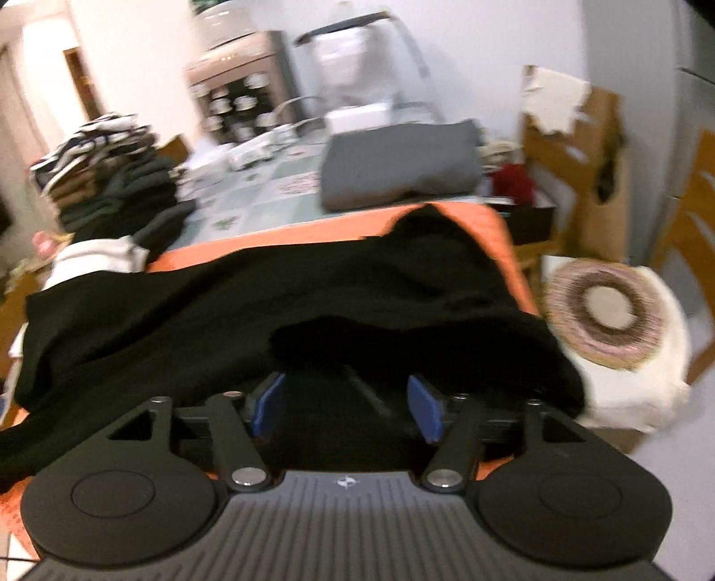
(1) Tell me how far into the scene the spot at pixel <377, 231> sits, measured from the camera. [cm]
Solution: 43.3 centimetres
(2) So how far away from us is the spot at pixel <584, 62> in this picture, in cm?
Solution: 73.9 centimetres
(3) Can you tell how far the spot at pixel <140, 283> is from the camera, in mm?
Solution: 422 millimetres
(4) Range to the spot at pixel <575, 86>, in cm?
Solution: 62.4 centimetres
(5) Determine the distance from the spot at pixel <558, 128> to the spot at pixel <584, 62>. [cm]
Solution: 40.7 centimetres
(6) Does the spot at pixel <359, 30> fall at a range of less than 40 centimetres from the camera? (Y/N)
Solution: N
